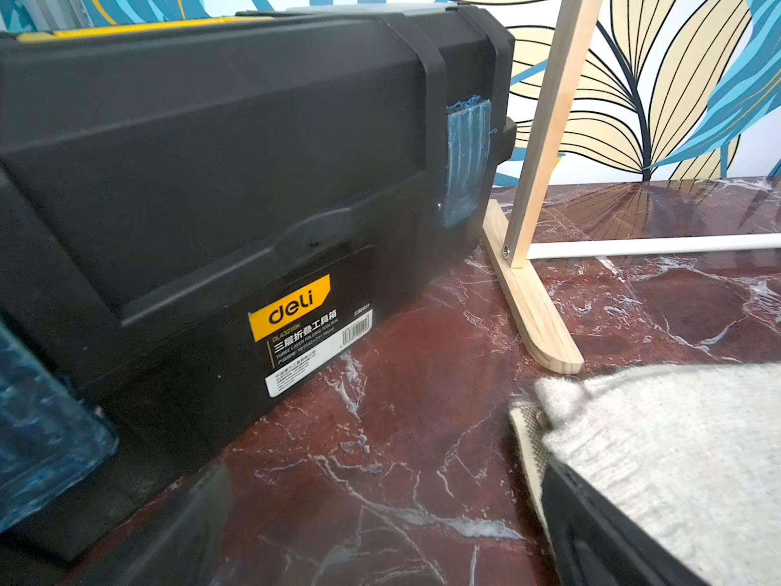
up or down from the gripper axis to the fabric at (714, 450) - down
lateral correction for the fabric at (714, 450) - right
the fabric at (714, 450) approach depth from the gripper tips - 49mm
